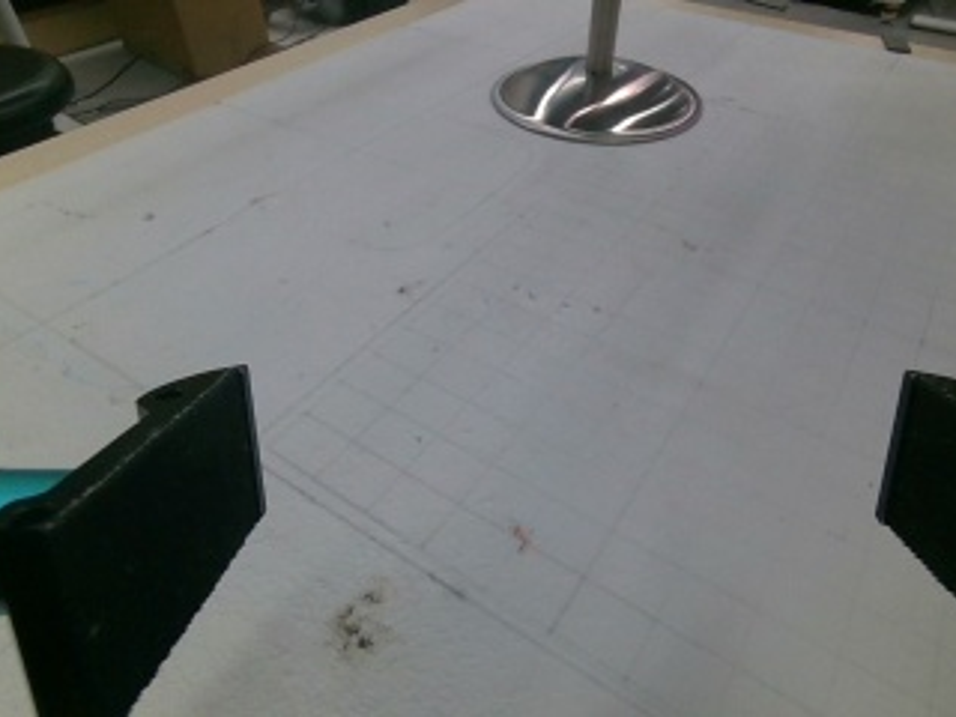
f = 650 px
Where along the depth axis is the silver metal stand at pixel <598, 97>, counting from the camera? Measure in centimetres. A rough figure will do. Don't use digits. Forty-five centimetres.
